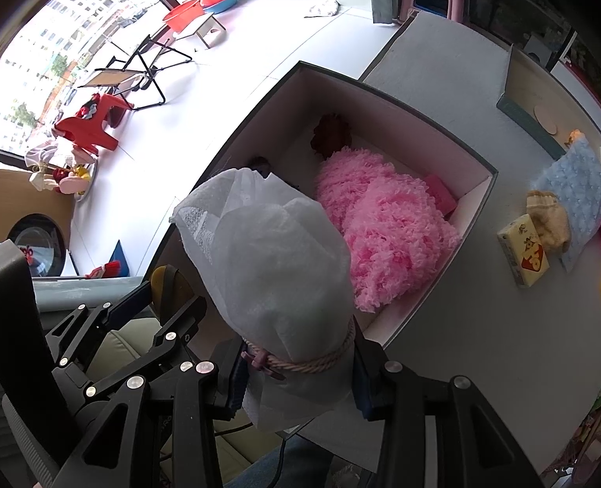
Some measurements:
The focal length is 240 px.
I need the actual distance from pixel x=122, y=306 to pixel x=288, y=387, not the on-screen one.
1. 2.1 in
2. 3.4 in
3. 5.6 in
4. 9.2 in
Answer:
3. 5.6 in
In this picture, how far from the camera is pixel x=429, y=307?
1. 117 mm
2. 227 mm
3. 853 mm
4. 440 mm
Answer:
2. 227 mm
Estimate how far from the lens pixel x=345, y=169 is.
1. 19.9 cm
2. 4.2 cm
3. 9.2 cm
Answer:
1. 19.9 cm
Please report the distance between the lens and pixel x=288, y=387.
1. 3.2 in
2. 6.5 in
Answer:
1. 3.2 in
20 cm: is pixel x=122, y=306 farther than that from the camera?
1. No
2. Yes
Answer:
1. No
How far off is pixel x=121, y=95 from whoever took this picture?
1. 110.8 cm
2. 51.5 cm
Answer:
1. 110.8 cm
